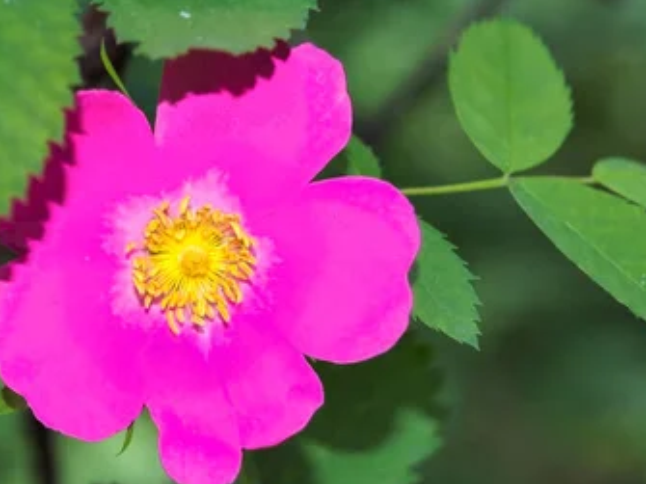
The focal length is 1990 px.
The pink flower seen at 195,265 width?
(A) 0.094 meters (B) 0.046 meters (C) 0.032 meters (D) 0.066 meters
B

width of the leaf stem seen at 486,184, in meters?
0.001 meters

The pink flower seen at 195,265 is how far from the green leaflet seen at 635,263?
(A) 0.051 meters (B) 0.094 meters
A

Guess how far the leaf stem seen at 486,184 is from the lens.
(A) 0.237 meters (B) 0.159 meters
A

